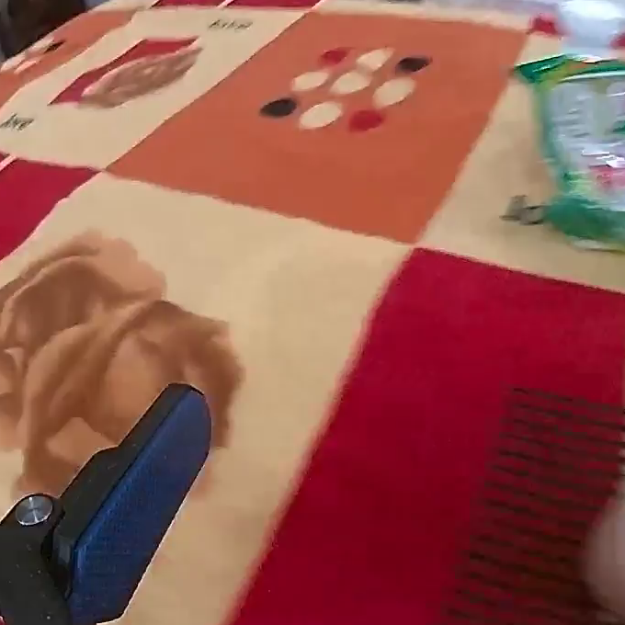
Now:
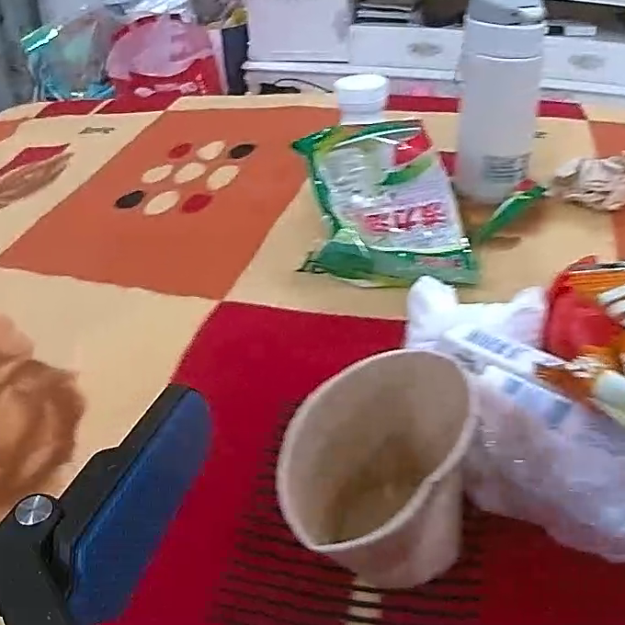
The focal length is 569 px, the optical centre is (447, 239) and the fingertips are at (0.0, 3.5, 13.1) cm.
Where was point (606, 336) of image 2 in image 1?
out of view
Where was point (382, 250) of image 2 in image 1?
[616, 210]
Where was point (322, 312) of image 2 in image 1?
[536, 274]
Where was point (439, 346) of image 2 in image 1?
out of view
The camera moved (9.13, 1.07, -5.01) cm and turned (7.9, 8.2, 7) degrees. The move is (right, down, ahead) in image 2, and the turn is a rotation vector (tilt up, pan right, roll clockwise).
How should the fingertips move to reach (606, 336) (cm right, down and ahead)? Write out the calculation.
Match in image 1: out of view, so can't triangulate
Depth ~ 23.9 cm
Right of the camera ~ 6.9 cm
Down from the camera ~ 4.2 cm
Offset = (right, down, depth) - fingertips = (6.9, 4.2, 23.9) - (0.0, 3.5, 13.1) = (6.9, 0.7, 10.8) cm
If I closed now, would that point be between the fingertips? no
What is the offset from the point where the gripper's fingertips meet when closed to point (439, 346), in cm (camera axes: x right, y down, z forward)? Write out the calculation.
Match in image 1: out of view, so can't triangulate
Depth ~ 28.0 cm
Right of the camera = (x - centre x) * depth / focal length = (439 - 447) * 28.0 / 569 = -0.4 cm
Down from the camera = (y - centre y) * depth / focal length = (346 - 239) * 28.0 / 569 = 5.3 cm
Offset = (right, down, depth) - fingertips = (-0.4, 5.3, 28.0) - (0.0, 3.5, 13.1) = (-0.4, 1.8, 14.9) cm
If I closed now, would that point be between the fingertips? no
